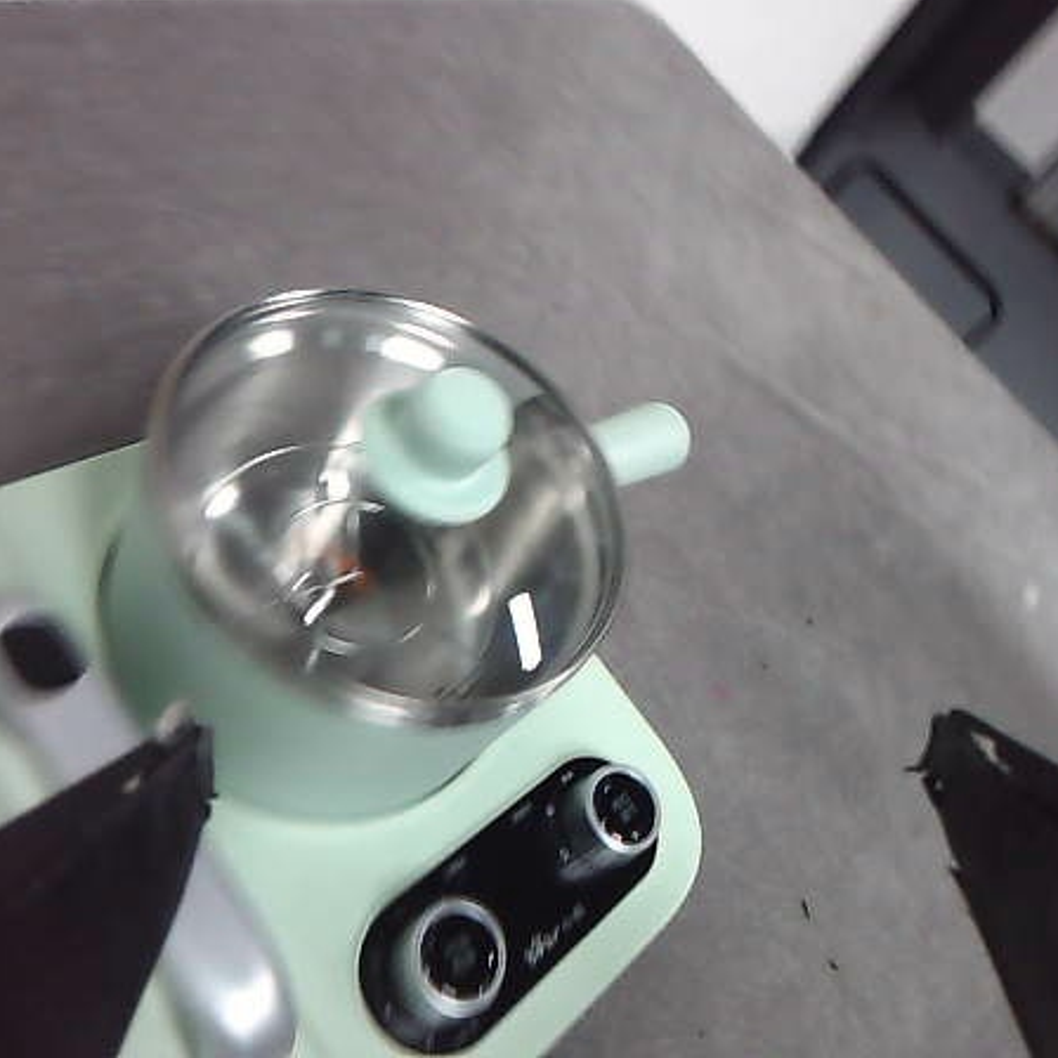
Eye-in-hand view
Q: To photograph it on a seamless paper sweep, which of the lid at [390, 504] or the knob at [610, 808] would need the shorter sheet?
A: the knob
Q: Suppose a gap were cut just big enough for the knob at [610, 808] to drop through. Could the lid at [390, 504] be dropped through it?
A: no
Q: Suppose the picture is drawn on a screen starting at its bottom row. Which shows up first, the knob at [610, 808] or the lid at [390, 504]?
A: the knob
